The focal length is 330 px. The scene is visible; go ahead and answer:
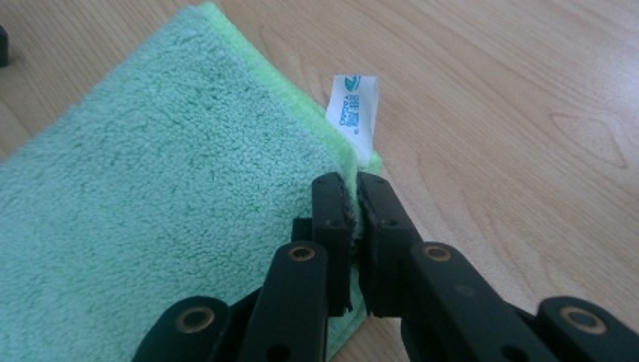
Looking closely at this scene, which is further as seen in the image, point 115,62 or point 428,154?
point 115,62

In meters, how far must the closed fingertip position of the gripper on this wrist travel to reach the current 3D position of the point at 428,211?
0.03

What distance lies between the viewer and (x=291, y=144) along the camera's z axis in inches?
4.12

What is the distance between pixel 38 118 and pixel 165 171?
83 mm

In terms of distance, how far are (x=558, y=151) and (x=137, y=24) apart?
7.43 inches

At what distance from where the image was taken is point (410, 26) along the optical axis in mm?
146

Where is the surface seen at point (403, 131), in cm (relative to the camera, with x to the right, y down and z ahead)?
(3.3, -1.9, 12.8)

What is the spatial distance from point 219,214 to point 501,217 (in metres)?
0.10

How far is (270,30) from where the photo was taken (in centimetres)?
14.8

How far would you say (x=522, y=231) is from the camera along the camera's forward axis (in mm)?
112

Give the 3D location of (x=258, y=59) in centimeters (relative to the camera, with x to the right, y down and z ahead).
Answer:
(-2.4, -4.8, 12.9)

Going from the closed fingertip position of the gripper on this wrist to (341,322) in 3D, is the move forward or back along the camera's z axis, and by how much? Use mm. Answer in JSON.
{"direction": "back", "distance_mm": 22}

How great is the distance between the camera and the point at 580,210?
114mm

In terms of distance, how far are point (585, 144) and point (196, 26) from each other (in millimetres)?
163

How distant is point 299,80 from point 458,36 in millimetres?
73

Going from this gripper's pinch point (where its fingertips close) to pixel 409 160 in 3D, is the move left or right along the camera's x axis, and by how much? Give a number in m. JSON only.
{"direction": "right", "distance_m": 0.025}

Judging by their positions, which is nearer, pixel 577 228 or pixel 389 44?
pixel 577 228

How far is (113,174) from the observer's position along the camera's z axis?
100 millimetres

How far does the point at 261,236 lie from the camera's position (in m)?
0.09

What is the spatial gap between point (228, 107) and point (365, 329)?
0.272ft

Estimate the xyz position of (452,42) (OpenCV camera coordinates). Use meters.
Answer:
(0.058, -0.060, 0.142)

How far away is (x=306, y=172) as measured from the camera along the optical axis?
0.10m

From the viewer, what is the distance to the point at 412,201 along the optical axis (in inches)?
4.63

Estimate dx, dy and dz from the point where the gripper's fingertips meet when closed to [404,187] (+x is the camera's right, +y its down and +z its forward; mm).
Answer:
(22, -4, 7)

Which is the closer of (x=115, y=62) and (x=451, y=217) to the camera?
(x=451, y=217)
